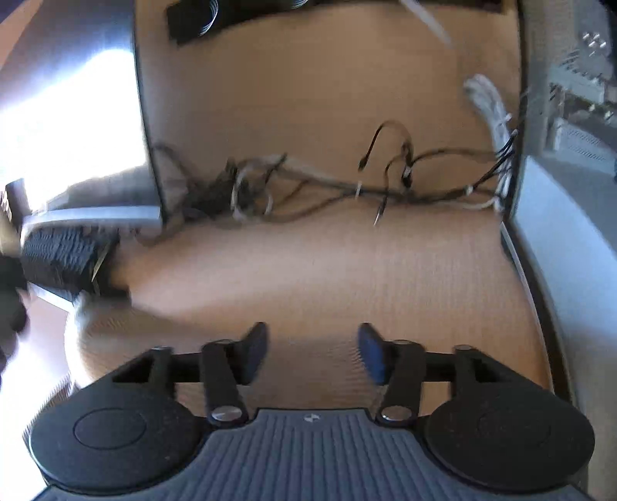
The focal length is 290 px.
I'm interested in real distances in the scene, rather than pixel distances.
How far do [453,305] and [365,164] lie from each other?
0.216 meters

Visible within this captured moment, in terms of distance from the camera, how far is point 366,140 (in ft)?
1.131

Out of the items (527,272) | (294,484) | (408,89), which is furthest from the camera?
(408,89)

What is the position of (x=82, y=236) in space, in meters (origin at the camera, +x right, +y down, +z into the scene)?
(-0.379, -0.045, 0.358)

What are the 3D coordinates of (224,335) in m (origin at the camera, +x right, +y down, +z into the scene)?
(-0.081, 0.065, 0.247)

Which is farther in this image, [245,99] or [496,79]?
[245,99]

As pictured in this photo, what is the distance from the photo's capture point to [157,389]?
0.197 ft

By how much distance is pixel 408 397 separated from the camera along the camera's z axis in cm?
6.2

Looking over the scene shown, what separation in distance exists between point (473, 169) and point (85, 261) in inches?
21.62

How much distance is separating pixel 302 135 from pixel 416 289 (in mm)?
250

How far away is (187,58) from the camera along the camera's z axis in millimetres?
330

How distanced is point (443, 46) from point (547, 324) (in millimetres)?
320

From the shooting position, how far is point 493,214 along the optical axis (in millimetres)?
350

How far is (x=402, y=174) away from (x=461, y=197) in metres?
0.088

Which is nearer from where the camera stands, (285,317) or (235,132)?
(285,317)

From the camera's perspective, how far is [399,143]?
33.4 cm

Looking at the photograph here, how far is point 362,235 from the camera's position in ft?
1.127

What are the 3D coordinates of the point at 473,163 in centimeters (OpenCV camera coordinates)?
(21.1, -13.3, 32.0)

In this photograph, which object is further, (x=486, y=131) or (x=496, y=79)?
(x=486, y=131)

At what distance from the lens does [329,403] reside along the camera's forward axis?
0.613 feet

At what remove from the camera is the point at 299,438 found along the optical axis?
0.049m

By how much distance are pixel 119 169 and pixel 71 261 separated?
20.7 cm

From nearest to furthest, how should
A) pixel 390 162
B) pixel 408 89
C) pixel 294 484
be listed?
1. pixel 294 484
2. pixel 408 89
3. pixel 390 162
